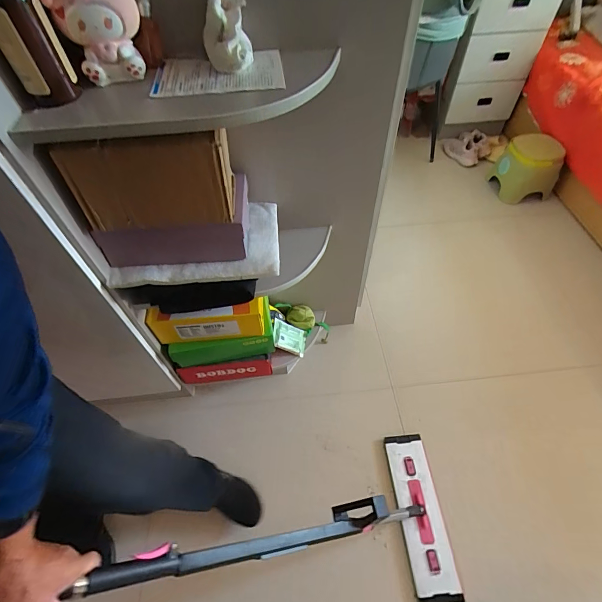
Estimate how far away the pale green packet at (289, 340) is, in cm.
121.0
